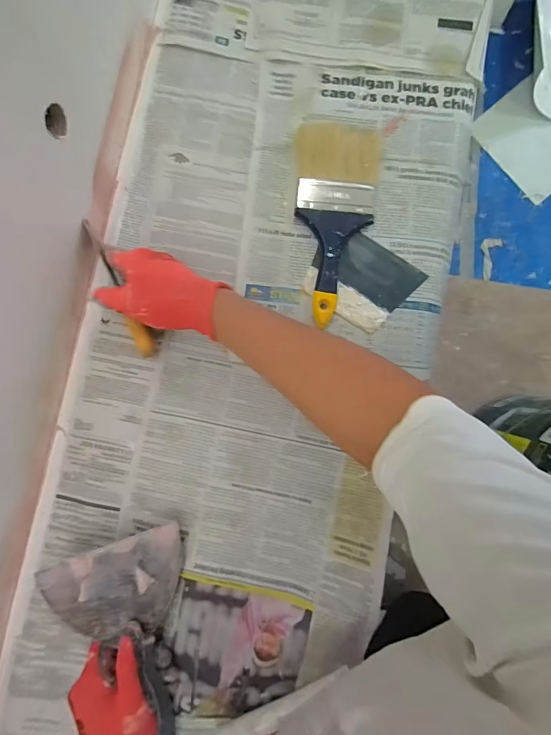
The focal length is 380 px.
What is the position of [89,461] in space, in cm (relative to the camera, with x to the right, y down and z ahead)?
(-22.5, 10.9, 48.2)

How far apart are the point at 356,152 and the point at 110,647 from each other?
0.62 meters

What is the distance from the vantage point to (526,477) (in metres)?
0.24

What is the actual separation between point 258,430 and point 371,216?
0.971ft

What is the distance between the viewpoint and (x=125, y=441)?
48.2cm

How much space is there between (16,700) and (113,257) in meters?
0.53

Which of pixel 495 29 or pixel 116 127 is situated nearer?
pixel 116 127

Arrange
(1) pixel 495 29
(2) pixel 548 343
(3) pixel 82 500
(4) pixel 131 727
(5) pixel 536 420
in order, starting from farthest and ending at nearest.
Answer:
(1) pixel 495 29 > (2) pixel 548 343 > (5) pixel 536 420 > (3) pixel 82 500 > (4) pixel 131 727

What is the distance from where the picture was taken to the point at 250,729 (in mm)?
468

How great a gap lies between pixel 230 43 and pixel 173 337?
0.40m

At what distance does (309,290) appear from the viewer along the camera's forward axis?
46.3cm

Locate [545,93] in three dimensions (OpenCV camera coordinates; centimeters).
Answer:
(97.1, -99.0, 123.7)

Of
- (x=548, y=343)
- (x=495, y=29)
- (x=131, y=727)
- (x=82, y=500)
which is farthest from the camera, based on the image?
(x=495, y=29)

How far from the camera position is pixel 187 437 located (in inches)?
18.59

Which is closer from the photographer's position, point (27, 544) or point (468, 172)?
point (27, 544)

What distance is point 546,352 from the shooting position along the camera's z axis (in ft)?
2.35

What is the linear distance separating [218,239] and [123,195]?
136 millimetres

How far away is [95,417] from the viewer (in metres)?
0.48

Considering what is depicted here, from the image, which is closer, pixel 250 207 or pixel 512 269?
pixel 250 207

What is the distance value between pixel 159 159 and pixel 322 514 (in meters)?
0.49

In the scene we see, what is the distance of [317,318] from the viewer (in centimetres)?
45.2

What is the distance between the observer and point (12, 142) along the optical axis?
1.204ft

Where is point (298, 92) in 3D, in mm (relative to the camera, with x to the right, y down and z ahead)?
(30, -362, 456)
